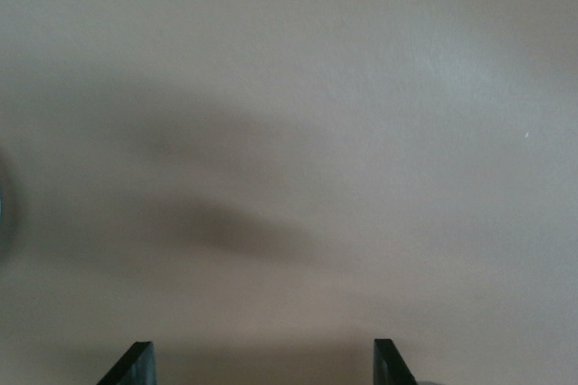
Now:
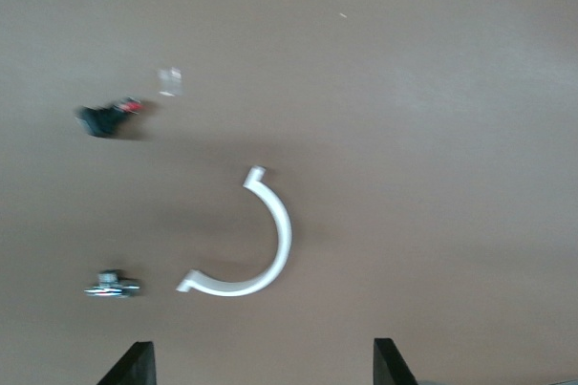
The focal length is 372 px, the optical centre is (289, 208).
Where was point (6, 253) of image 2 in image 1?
out of view
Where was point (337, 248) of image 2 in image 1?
[84, 251]
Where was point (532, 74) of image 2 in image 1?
[416, 40]
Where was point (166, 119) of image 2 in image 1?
out of view
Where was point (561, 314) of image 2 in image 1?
out of view
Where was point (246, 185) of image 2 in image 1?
out of view
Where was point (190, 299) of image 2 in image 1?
out of view
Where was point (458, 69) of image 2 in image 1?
[307, 1]
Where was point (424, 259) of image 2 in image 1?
[217, 292]
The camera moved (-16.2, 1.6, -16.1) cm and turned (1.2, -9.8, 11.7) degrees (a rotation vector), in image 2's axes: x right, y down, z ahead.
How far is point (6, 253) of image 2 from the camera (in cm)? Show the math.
Same point in image 1: out of view, so can't triangulate
Depth by eye ≈ 51.9 cm
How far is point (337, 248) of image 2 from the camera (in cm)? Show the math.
Same point in image 1: (84, 251)
Lens distortion: small
With the camera's turn undone = (84, 251) rotated by (-1.2, 9.8, -11.7) degrees = (172, 287)
Shift in x = 172 - 337 = -165 px
Pixels from centre = 172 - 289 = -117 px
Depth = (focal length × move right - pixels from centre × move ahead) / shift = (372 × (-16.2) - (-117) × (-16.1)) / (-165) = (-6026.4 - 1883.7) / (-165) = -7910.1 / (-165) = 47.9 cm
